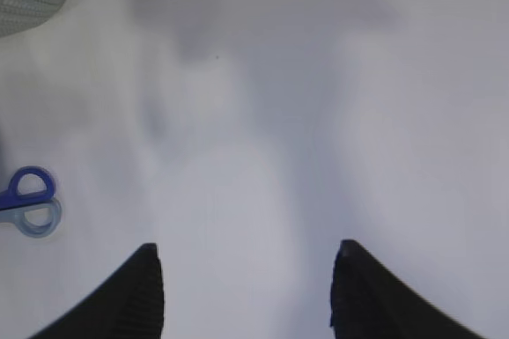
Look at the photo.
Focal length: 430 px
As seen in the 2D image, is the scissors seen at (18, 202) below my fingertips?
No.
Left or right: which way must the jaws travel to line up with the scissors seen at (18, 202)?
Left.
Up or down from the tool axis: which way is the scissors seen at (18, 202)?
Down.
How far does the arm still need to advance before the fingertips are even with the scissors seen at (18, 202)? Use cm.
18.6 cm.
